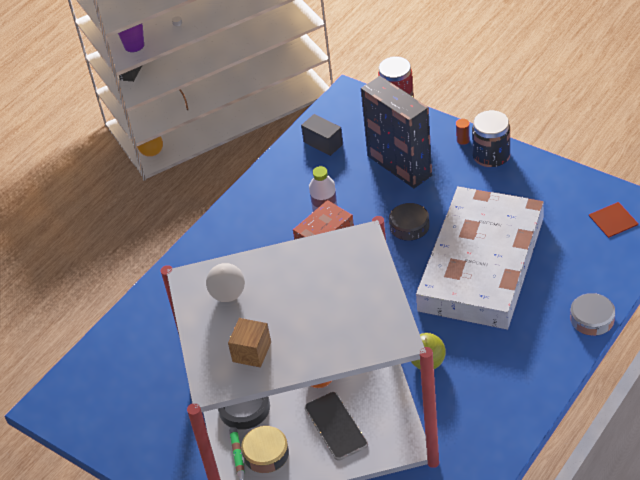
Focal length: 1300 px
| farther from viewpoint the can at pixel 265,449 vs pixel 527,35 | pixel 527,35 |
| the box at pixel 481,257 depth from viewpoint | 262 cm |
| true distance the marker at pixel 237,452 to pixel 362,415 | 24 cm |
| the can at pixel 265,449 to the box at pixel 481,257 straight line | 61 cm |
